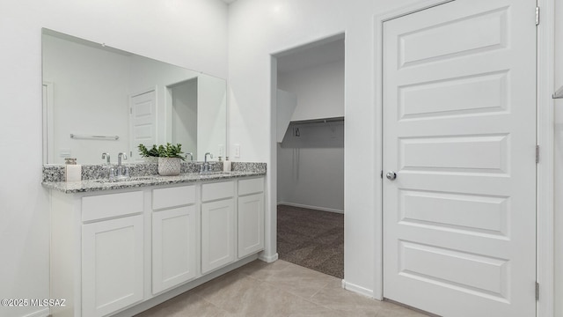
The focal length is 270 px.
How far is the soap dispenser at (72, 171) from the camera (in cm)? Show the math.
Endpoints: (73, 157), (73, 181)
Physical size ≈ 16.2 cm
Size in the image = 181 − 157 = 24 px
Distance = focal length × physical size ÷ size in the image = 270 × 16.2 ÷ 24 = 182.2 cm
